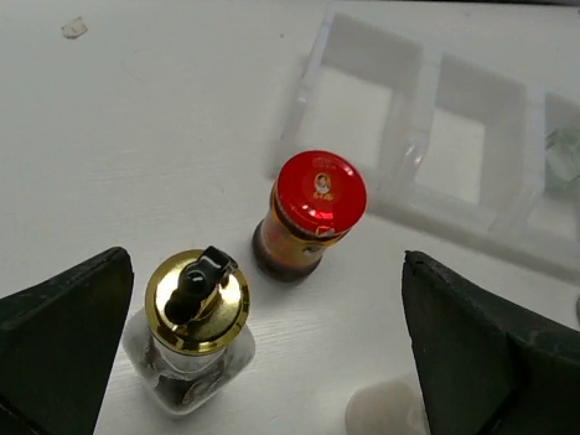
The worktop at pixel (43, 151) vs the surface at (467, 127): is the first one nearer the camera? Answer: yes
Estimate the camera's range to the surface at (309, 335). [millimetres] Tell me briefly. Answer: The depth of the surface at (309, 335) is 439 mm.
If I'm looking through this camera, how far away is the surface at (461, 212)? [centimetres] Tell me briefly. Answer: The surface at (461, 212) is at a depth of 48.5 cm.
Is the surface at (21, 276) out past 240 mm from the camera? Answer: yes
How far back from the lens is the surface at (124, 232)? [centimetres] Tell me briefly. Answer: From the viewpoint of this photo, the surface at (124, 232) is 43.9 cm away.
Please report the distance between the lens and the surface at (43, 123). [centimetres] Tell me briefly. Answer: From where the picture was taken, the surface at (43, 123) is about 46.4 cm away.
